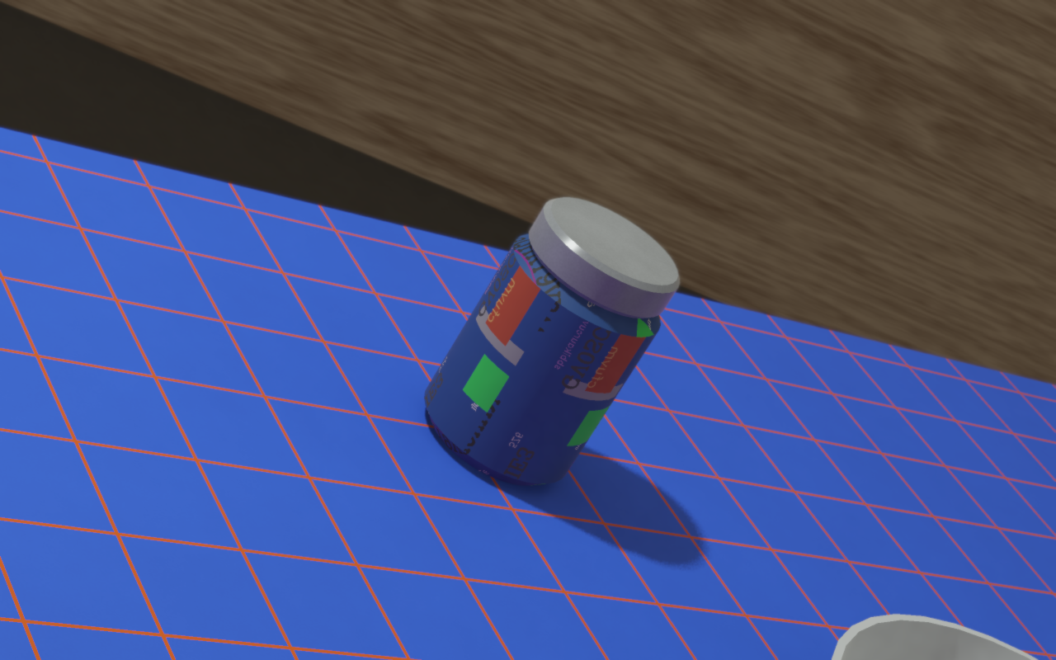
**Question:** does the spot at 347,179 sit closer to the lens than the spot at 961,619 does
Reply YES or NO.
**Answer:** NO

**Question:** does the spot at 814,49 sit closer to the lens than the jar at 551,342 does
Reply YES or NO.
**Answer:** NO

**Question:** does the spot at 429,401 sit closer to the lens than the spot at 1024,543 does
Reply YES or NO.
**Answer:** YES

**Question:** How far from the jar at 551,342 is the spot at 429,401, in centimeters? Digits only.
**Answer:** 6.1

